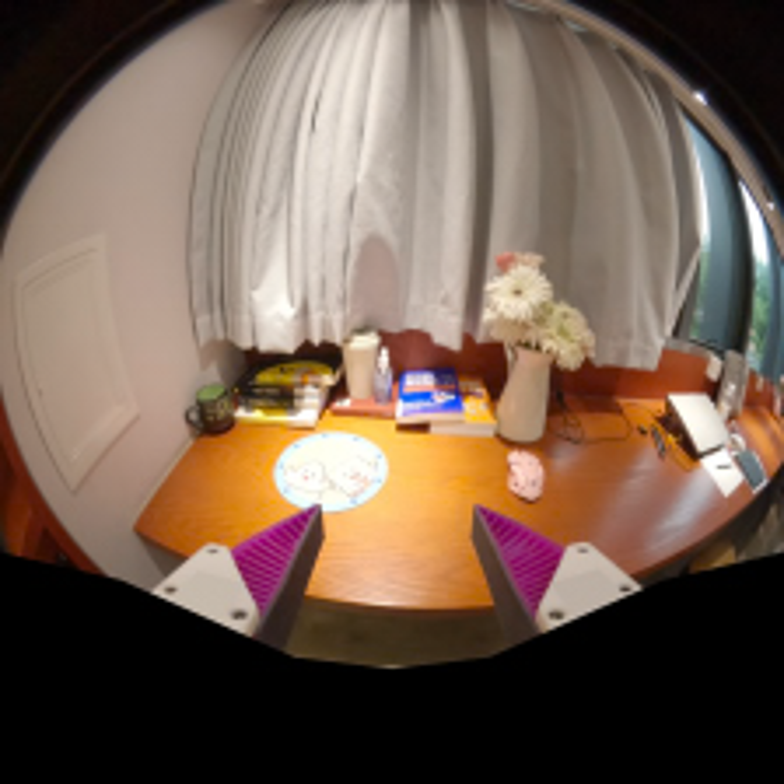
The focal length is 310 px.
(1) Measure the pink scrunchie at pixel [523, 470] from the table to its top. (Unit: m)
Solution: 0.038 m
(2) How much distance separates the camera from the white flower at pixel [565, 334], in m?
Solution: 0.484 m
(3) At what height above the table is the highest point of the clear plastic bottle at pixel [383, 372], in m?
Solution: 0.138 m
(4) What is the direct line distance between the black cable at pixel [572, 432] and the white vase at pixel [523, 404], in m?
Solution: 0.193 m
